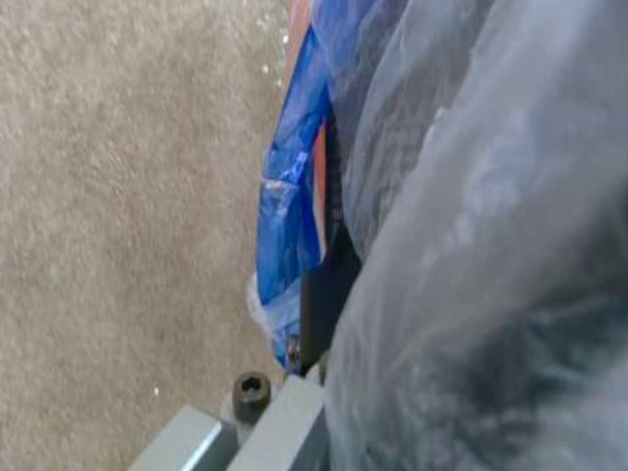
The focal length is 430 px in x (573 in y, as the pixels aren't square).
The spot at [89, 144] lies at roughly 0.325 meters from the camera.
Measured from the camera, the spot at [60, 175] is 0.318 meters away.
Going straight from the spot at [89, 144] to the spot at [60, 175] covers 0.027 meters.
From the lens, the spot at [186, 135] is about 0.342 meters away.
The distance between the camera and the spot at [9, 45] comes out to 0.319 meters.
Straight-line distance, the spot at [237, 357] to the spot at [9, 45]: 0.245 meters.
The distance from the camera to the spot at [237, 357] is 0.335 meters.
